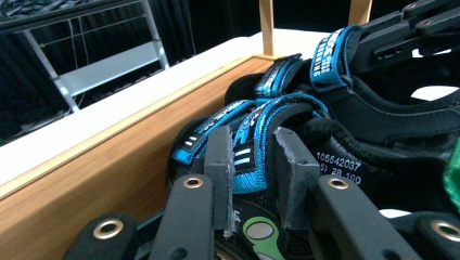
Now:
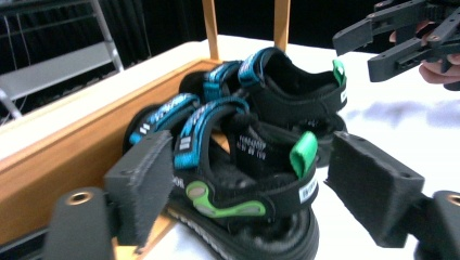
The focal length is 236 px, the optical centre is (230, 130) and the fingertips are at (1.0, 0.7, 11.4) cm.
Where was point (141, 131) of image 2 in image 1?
[186, 144]
